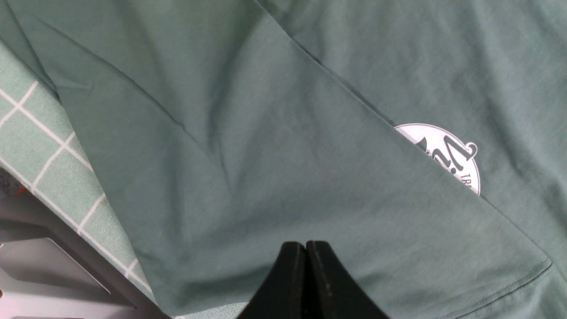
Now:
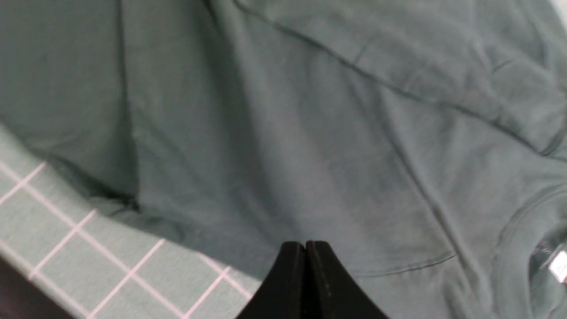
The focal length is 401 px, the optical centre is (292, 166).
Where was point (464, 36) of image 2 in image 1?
out of view
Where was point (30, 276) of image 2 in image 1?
[127, 272]
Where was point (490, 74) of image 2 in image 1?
out of view
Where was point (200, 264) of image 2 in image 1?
hidden
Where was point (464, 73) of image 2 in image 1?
out of view
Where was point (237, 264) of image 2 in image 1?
hidden
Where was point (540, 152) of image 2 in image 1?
out of view
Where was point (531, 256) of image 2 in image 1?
out of view
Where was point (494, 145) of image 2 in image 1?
out of view
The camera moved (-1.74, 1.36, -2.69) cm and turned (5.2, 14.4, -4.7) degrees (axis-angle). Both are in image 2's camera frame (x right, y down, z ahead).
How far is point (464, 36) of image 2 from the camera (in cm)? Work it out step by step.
Same point in image 1: out of view, so can't triangulate
Estimated depth: about 35.4 cm
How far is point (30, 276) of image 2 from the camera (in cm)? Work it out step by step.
Same point in image 1: (127, 272)
Lens distortion: small
Corrected for the turn = (127, 272) rotated by (-5.2, -14.4, 4.7) degrees = (-27, 311)
Shift in x = -27 - 30 = -57 px
Pixels from centre = -27 - 292 = -319 px
Depth = (focal length * move right - pixels from centre * move ahead) / shift = (401 * (-1.74) - (-319) * (-2.69)) / (-57) = (-697.74 - 858.11) / (-57) = -1555.85 / (-57) = 27.3 cm
